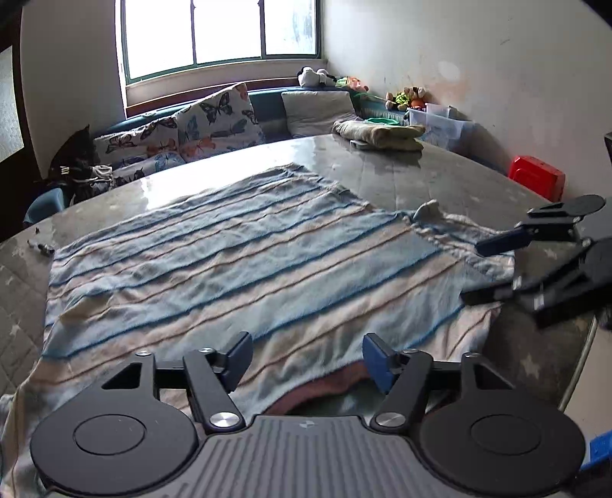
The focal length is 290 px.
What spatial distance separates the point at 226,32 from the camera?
1.957 meters

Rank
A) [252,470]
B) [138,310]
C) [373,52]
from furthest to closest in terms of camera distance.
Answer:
[373,52]
[138,310]
[252,470]

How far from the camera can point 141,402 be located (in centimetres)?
6.0

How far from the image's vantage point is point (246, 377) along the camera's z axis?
0.566 feet

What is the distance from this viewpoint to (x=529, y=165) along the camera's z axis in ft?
3.470

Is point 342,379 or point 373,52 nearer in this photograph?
point 342,379

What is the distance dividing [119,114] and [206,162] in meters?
1.669

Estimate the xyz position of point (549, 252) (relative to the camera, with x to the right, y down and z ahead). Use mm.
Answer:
(324, -24, 278)

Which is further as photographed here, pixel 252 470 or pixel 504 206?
pixel 504 206

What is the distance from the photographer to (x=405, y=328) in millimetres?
200

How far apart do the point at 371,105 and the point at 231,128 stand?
3.955 ft

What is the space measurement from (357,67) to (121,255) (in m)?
2.786

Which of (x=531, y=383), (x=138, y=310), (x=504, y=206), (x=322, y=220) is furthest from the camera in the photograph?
(x=504, y=206)

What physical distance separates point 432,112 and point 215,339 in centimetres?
195.6

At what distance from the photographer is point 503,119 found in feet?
4.292

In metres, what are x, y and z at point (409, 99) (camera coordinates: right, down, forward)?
(0.777, -1.304, 1.791)

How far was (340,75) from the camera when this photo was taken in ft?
7.936

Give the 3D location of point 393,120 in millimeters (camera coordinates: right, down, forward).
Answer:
(655, -1139, 1883)

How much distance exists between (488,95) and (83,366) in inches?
84.82

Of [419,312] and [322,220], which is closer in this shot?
[419,312]

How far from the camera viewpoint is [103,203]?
0.426 metres

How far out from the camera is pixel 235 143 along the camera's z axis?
1.723 m

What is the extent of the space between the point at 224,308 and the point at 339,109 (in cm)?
220.1
